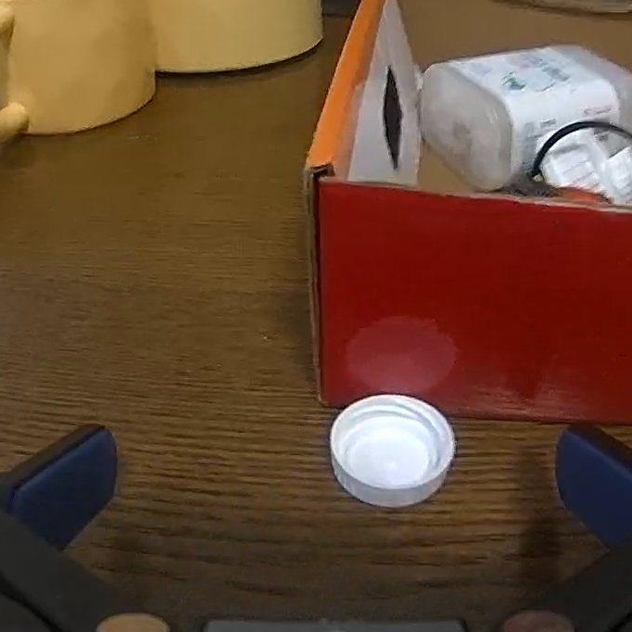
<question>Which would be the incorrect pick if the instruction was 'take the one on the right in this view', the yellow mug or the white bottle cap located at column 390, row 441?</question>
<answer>the yellow mug</answer>
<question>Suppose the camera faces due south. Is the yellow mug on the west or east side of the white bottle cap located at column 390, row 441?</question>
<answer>east</answer>
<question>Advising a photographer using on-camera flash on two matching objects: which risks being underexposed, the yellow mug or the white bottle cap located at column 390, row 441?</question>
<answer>the yellow mug</answer>
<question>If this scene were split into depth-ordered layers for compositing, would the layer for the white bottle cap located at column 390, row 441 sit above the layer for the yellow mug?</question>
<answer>yes</answer>
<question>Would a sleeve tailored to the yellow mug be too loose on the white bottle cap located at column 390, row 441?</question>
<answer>yes</answer>
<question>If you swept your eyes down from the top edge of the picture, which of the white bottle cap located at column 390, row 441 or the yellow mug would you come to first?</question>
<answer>the yellow mug</answer>
